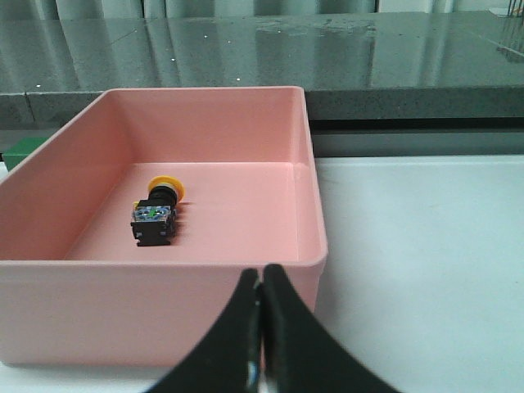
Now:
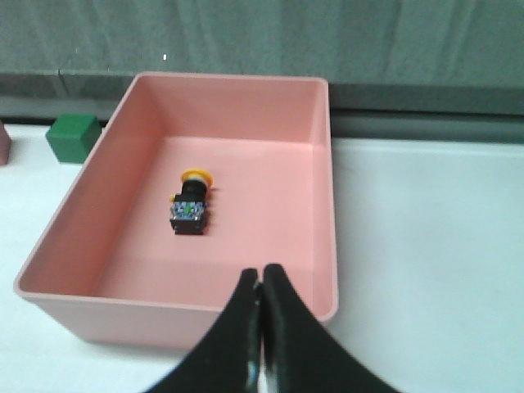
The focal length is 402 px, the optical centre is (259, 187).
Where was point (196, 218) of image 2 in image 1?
[162, 220]
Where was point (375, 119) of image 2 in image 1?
[356, 132]
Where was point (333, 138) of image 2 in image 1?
[314, 156]
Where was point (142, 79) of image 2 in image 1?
[111, 94]
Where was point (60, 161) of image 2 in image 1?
hidden
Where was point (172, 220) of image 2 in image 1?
[133, 224]
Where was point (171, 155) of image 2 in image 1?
[140, 176]
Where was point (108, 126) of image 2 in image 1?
[66, 126]
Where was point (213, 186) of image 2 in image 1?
[184, 199]
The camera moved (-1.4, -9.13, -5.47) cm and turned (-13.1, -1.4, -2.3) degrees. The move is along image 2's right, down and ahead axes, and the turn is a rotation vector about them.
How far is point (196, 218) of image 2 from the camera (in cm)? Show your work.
In image 1: (162, 220)
Lens distortion: small
With the camera's turn undone = (162, 220) rotated by (13.1, 1.4, 2.3) degrees = (172, 124)
Disparity in y = 124 - 218 = -94 px
Pixels from centre = 124 - 187 = -63 px
Depth = (focal length * move down - pixels from centre * move ahead) / disparity = (402 * (-9.13) - (-63) * (-5.47)) / (-94) = (-3670.26 - 344.61) / (-94) = -4014.87 / (-94) = 42.7 cm
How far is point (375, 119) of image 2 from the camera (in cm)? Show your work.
In image 1: (356, 132)
Lens distortion: small
With the camera's turn undone = (356, 132) rotated by (13.1, 1.4, 2.3) degrees = (377, 37)
Disparity in y = 37 - 119 = -82 px
Pixels from centre = 37 - 187 = -150 px
Depth = (focal length * move down - pixels from centre * move ahead) / disparity = (402 * (-9.13) - (-150) * (-5.47)) / (-82) = (-3670.26 - 820.5) / (-82) = -4490.76 / (-82) = 54.8 cm
